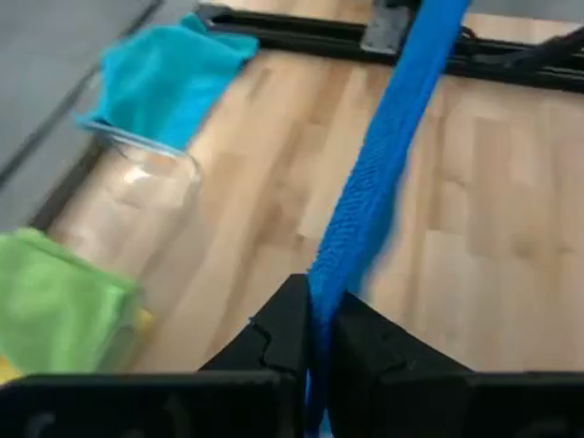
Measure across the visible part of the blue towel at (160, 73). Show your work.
Physical size ≈ 16.3 cm
Endpoints: (105, 56), (221, 93)
Size in pixels = sqrt((221 - 105)^2 + (93 - 56)^2) = 122 px
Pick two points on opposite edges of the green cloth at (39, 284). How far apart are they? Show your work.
Physical size ≈ 9.2 cm
Endpoints: (2, 354), (60, 247)
Size in pixels = sqrt((60 - 2)^2 + (354 - 247)^2) = 122 px
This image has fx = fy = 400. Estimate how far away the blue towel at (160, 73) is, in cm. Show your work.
Depth = focal length * physical size / size in pixels = 400 * 16.3 / 122 = 53.4 cm
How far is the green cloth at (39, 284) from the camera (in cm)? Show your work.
Depth = focal length * physical size / size in pixels = 400 * 9.2 / 122 = 30.2 cm
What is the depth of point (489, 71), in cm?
54.3
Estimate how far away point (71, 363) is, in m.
0.299
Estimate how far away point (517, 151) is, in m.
0.477
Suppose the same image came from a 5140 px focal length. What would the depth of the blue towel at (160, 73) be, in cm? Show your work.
Depth = focal length * physical size / size in pixels = 5140 * 16.3 / 122 = 686.7 cm
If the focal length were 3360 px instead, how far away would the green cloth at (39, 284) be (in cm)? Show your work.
Depth = focal length * physical size / size in pixels = 3360 * 9.2 / 122 = 253.4 cm
